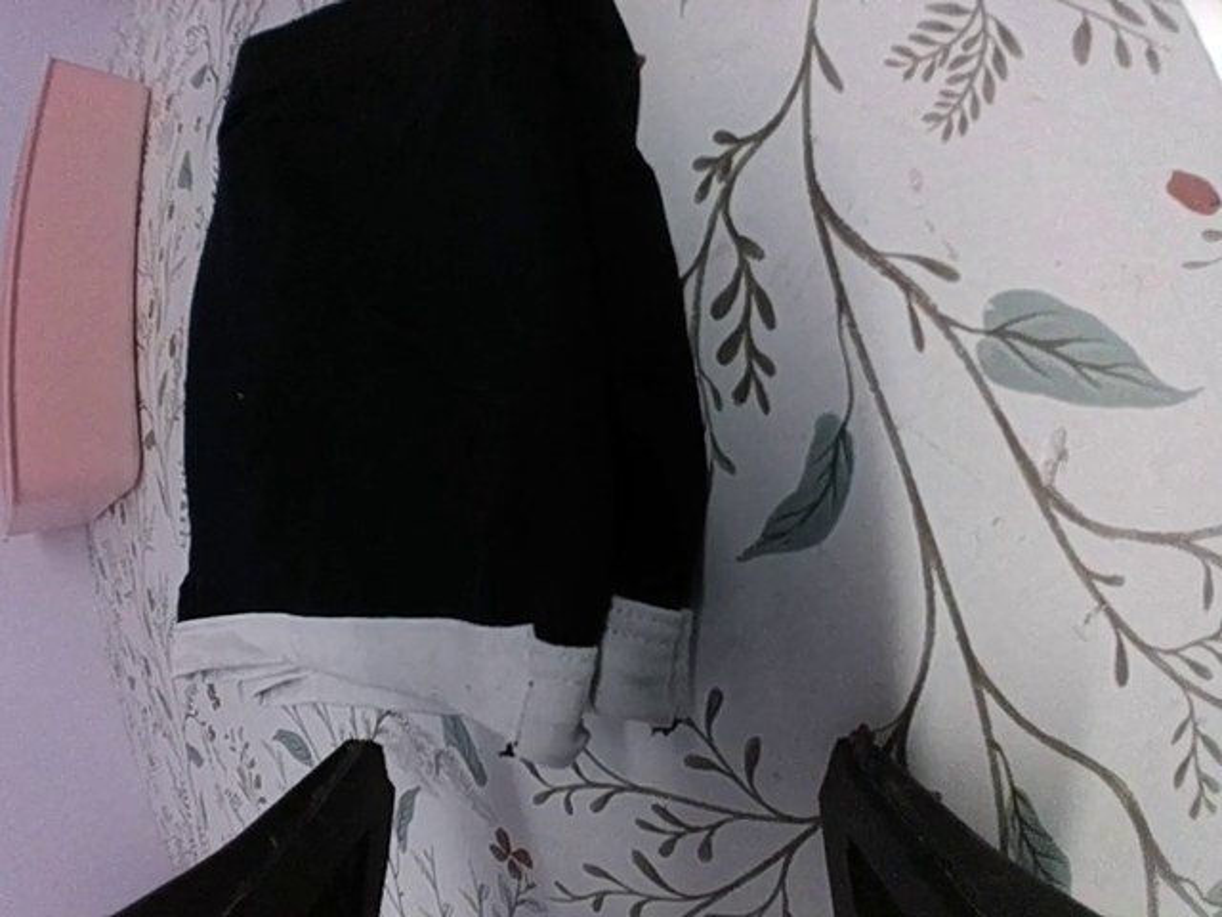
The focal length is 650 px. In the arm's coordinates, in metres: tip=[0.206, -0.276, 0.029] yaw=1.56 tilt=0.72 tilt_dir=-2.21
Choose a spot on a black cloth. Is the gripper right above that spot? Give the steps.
Black cloth: at (443, 402)
Spot straight below the gripper: (686, 720)
Gap right in the picture ≈ -0.051 m
Gap up in the picture ≈ 0.060 m
Picture right, in the arm's axes = (cos(yaw), sin(yaw)) = (cos(1.56), sin(1.56)) = (0.011, 1.000)
Picture up, in the arm's axes = (-sin(yaw), cos(yaw)) = (-1.000, 0.011)
Move = gap right · picture right + gap up · picture up = -0.051 · (0.011, 1.000) + 0.060 · (-1.000, 0.011) = (-0.061, -0.050) m
Target = tip + move = (0.206, -0.276) + (-0.061, -0.050) = (0.145, -0.326) m
Length of the move = √((-0.061)² + (-0.050)²) = 0.079 m
Lined up (within 0.02 m)? 0.079 ≥ 0.02, so no
